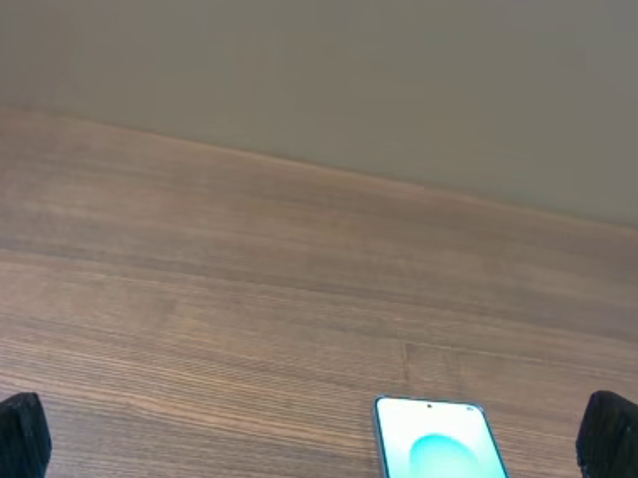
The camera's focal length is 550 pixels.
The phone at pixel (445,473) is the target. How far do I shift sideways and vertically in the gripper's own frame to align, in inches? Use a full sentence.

Aligning the claw with the phone at pixel (445,473) in the end effector's frame takes 2.7 in right and 7.0 in down.

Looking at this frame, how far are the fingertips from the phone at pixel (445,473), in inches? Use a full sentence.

Right now, the phone at pixel (445,473) is 9.2 in from the gripper tips.

